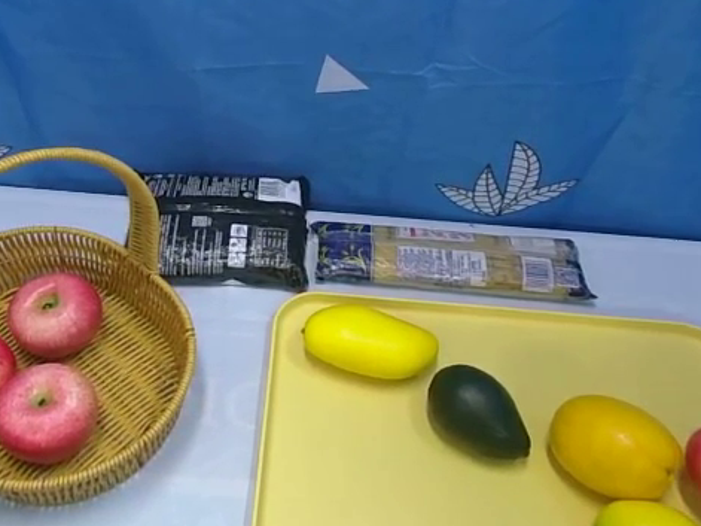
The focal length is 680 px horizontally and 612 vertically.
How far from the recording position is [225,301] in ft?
2.28

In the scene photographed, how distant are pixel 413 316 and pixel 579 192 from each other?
27.2cm

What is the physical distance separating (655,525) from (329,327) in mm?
280

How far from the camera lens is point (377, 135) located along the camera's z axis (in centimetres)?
70.5

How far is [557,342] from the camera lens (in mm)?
676

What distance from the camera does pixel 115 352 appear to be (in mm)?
632

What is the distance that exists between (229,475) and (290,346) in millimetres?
130

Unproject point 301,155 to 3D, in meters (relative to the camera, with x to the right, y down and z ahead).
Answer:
(-0.054, -0.132, 0.758)

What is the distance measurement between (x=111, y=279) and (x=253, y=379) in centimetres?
17.4

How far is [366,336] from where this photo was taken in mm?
630

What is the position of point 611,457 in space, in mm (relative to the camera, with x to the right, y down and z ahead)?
(189, 155, 570)

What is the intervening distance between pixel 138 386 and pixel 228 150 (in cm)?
29.1

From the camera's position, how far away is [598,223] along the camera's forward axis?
0.81 metres

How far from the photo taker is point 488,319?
2.176 feet

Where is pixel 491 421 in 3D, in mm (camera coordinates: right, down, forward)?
(110, 138, 601)

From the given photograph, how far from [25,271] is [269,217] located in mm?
252

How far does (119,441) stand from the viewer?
1.893ft

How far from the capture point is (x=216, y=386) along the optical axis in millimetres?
632
